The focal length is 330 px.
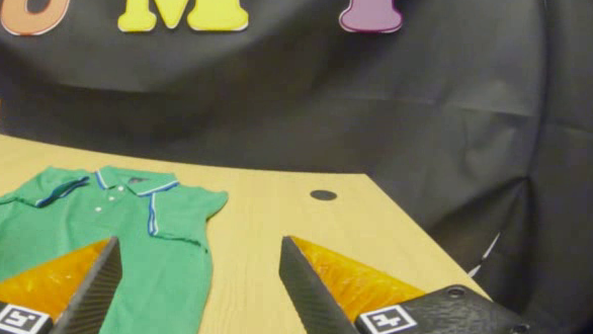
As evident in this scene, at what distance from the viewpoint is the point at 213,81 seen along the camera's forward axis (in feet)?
2.316

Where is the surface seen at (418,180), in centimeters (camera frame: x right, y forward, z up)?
(29.8, 74.6, -5.0)

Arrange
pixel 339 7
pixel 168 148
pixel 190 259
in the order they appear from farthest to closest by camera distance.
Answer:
pixel 168 148, pixel 339 7, pixel 190 259

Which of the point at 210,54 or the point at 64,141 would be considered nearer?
the point at 210,54

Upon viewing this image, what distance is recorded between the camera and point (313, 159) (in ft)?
2.604

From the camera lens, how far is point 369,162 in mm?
789

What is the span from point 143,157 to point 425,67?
29.43 inches

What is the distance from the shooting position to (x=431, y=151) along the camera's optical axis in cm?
71.7

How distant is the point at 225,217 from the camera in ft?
1.721

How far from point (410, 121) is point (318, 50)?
28.6 centimetres

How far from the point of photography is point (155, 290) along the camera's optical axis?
320 millimetres

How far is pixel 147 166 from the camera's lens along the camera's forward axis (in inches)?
27.14

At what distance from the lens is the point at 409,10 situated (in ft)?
2.036

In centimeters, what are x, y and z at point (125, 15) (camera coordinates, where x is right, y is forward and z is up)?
(-41.8, 64.4, 42.8)

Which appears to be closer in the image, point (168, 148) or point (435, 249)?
point (435, 249)

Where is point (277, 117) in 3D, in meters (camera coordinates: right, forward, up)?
(-0.043, 0.751, 0.130)

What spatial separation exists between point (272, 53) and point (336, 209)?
1.328 feet

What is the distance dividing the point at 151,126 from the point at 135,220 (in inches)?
15.22

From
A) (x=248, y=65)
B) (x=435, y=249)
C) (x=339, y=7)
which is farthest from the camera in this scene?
(x=248, y=65)

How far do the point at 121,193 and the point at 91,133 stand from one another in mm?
366

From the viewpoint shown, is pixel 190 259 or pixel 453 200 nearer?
pixel 190 259

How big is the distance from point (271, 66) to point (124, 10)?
1.377 feet

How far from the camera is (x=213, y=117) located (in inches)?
29.38
